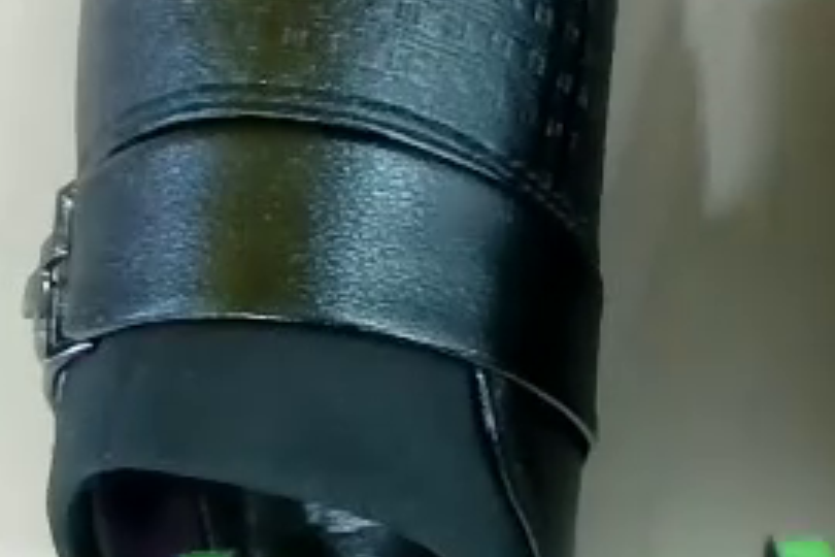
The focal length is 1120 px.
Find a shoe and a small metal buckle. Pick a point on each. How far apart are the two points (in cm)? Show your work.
Shoe: at (320, 276), depth ≈ 12.2 cm
Small metal buckle: at (66, 345), depth ≈ 12.9 cm
Gap in the image plane ≈ 3.4 cm
Depth gap = 12.9 − 12.2 = 0.7 cm
Distance = √(gap in the image plane² + depth gap²) = √(3.4² + 0.7²) = 3.5 cm
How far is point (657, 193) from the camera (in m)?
0.197
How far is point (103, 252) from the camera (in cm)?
13.0
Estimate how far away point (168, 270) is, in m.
0.125
